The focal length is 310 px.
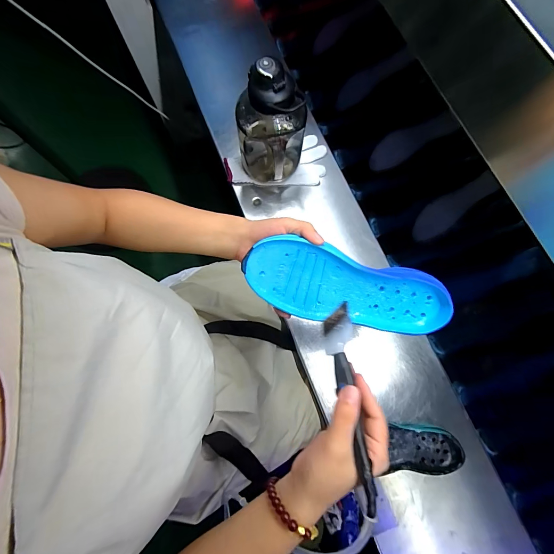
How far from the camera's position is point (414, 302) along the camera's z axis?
38.1 cm

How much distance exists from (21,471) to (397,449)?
529 millimetres

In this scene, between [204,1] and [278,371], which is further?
[204,1]

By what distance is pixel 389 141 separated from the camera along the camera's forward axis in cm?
72.8

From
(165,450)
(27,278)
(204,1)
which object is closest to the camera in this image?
(27,278)

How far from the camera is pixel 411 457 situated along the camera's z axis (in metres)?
0.513

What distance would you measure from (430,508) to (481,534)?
0.083 meters

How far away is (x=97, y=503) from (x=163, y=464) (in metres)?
0.053

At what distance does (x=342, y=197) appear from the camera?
0.656 m

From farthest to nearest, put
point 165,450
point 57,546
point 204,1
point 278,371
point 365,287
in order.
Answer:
1. point 204,1
2. point 278,371
3. point 365,287
4. point 165,450
5. point 57,546

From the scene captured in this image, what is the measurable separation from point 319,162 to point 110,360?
605 millimetres

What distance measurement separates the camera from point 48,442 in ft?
0.552

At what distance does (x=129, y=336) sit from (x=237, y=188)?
0.510 meters

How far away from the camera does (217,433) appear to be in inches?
16.82

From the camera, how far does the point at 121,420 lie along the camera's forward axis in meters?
0.209

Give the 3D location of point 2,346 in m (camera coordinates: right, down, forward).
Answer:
(-0.152, 0.038, 0.169)

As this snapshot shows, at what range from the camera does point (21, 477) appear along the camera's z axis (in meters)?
0.153

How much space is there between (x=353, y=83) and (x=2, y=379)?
0.915m

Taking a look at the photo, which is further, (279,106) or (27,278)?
(279,106)

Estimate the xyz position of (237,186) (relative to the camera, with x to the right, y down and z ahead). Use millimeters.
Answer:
(-87, -201, 683)

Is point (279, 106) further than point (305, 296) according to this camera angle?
Yes

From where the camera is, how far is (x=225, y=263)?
65.9cm

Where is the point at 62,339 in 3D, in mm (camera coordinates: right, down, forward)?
(-134, 39, 192)
